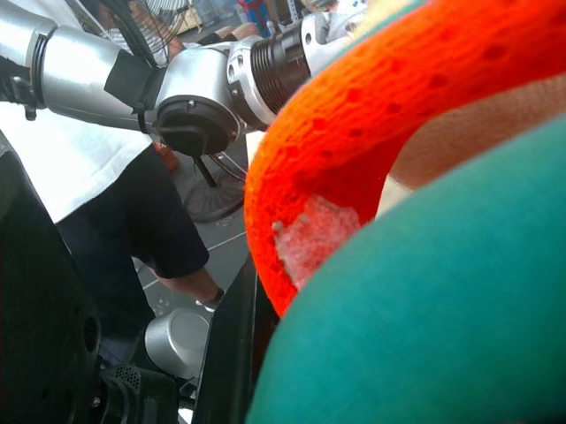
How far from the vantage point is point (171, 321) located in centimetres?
45.2

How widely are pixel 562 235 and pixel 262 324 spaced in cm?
4.8

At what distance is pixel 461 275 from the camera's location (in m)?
0.05

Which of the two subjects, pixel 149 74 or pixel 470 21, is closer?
pixel 470 21

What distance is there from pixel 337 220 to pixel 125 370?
36.0 cm

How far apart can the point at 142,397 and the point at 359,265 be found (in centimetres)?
35.7

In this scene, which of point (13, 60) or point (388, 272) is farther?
point (13, 60)

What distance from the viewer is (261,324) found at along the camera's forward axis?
64mm

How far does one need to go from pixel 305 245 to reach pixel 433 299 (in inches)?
0.91

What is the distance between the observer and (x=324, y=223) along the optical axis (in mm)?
63

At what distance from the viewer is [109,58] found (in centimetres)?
24.8

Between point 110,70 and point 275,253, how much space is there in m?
0.25

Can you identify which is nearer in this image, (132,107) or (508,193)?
(508,193)

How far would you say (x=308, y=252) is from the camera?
63mm

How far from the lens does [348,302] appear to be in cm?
5.3

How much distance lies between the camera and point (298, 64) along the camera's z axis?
22.3 cm

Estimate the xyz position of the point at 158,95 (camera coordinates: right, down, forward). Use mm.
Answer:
(-86, -84, 250)

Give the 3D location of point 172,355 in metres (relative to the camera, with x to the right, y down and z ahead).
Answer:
(-0.133, 0.180, 0.434)

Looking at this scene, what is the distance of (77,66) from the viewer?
244 mm

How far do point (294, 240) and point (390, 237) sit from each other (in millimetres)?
17

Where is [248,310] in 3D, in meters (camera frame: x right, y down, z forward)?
(-0.005, 0.018, 0.064)
